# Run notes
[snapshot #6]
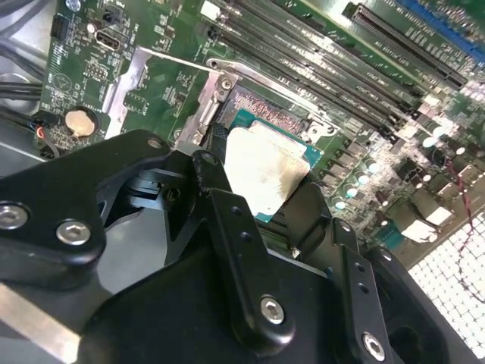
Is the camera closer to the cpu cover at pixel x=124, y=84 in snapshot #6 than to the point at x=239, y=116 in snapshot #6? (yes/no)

no

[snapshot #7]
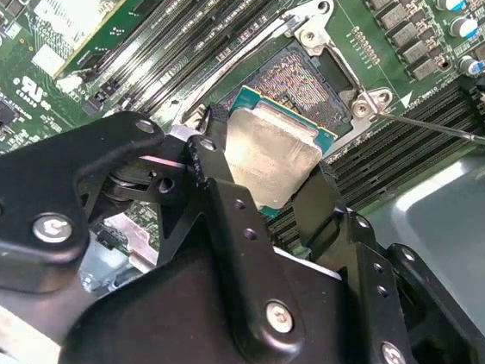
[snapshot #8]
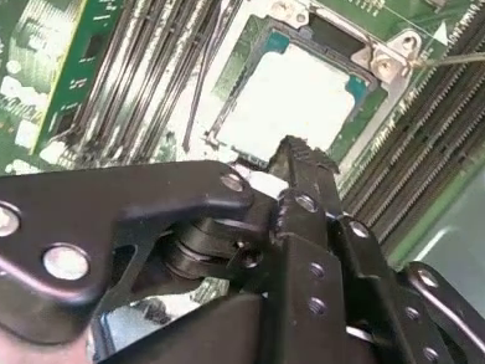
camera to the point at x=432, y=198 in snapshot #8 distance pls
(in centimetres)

22.9

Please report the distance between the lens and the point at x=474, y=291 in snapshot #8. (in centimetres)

19.3

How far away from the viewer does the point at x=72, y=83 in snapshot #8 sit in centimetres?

19.0

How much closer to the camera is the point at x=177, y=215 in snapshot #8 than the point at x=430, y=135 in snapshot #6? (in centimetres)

11.7

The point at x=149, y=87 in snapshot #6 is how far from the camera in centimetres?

20.4

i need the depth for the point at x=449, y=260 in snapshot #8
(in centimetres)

21.7

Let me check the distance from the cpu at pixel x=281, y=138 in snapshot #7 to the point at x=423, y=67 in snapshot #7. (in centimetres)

8.4

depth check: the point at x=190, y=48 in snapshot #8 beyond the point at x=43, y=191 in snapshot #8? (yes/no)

yes

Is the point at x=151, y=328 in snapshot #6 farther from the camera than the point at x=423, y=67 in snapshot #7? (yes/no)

no

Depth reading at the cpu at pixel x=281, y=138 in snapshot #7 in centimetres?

13.9

